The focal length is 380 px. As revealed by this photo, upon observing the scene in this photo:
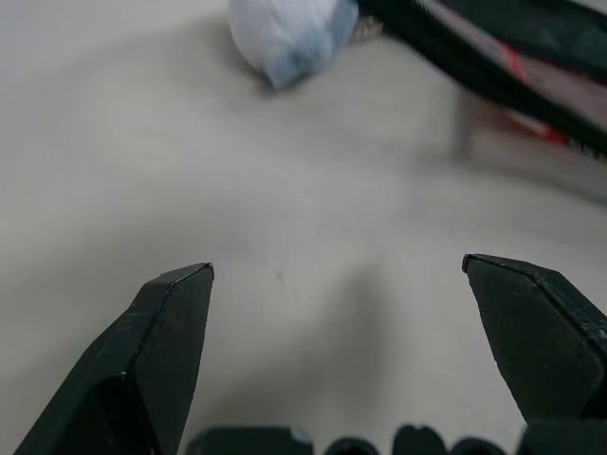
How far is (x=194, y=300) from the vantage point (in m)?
0.087

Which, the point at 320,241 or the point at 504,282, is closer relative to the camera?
the point at 504,282

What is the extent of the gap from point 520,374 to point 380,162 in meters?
0.112

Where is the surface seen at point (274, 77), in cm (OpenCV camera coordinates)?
(-1.4, -7.4, 18.1)

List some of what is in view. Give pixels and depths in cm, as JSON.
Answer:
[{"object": "ball", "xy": [284, 33], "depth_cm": 17.1}]

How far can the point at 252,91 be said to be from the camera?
0.622 ft

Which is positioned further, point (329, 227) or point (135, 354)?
point (329, 227)

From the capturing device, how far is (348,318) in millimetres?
129

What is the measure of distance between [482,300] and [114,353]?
84 millimetres

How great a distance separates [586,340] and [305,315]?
8.3cm

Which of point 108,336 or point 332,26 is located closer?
point 108,336

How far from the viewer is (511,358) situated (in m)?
0.082

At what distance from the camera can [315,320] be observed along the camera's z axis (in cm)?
12.8

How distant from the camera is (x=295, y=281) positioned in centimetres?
13.6

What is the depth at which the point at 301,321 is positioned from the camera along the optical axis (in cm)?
12.7

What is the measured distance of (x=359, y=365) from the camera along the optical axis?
120mm

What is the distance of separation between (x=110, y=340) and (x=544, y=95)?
15.3 cm

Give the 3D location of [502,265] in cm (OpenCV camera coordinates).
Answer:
(4.6, 0.9, 8.6)
